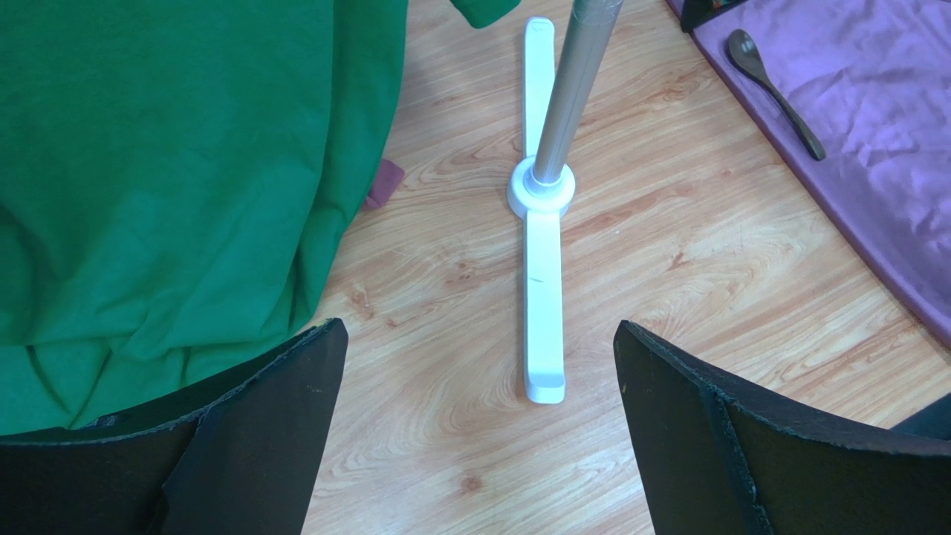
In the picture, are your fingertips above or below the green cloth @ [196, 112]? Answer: In the picture, the fingertips are below the green cloth @ [196, 112].
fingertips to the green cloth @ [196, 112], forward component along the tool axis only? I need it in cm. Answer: Close to 16.0 centimetres.
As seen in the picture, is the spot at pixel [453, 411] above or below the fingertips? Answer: The spot at pixel [453, 411] appears below the fingertips in the picture.
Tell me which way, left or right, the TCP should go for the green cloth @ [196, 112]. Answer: Left for the green cloth @ [196, 112].
